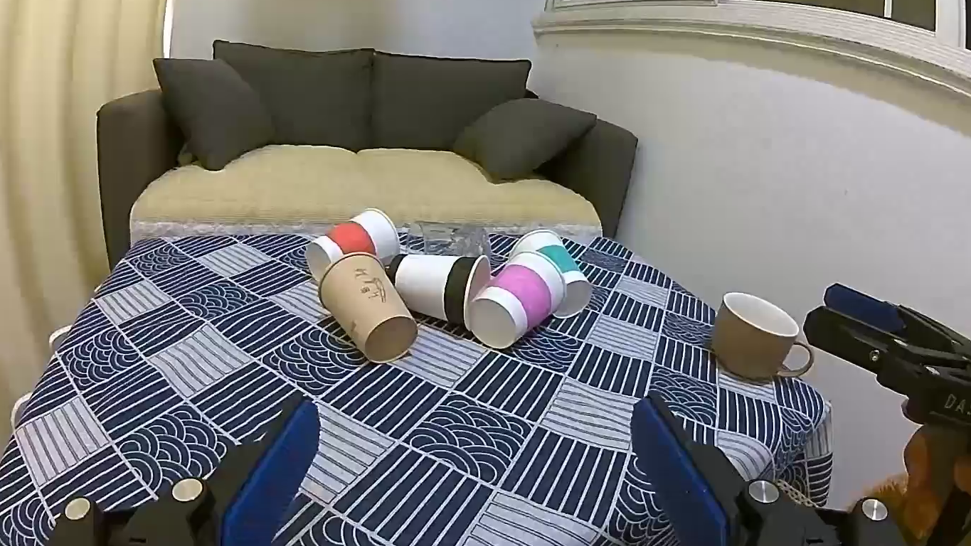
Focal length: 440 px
Q: If columns are counted from the image's right edge, is the tan mug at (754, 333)'s column number minus the brown paper cup at (355, 291)'s negative or positive?
A: negative
Q: Reading the image from left to right, which do you come to first, the brown paper cup at (355, 291) or the teal-banded cup at (545, 236)?
A: the brown paper cup
Q: When passing the teal-banded cup at (545, 236) over to the tan mug, does the object travel leftward in the photo?
A: no
Q: Suppose the picture is drawn on a screen starting at its bottom row. Which shows up first, the teal-banded cup at (545, 236) or the tan mug?
A: the tan mug
